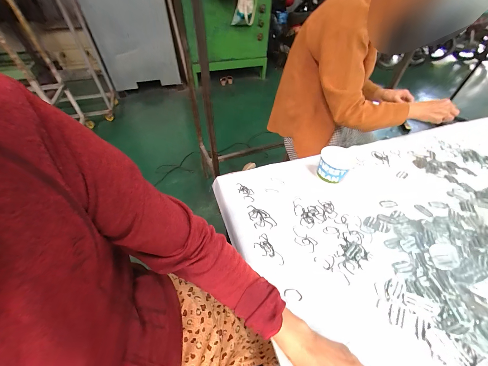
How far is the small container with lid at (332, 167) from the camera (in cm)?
60.1
